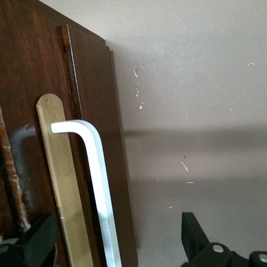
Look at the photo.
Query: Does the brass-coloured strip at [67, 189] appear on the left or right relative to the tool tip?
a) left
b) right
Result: a) left
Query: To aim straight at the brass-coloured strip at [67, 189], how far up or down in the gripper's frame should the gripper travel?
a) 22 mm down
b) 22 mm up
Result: b) 22 mm up
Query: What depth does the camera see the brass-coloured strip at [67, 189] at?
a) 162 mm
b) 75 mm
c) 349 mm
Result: a) 162 mm
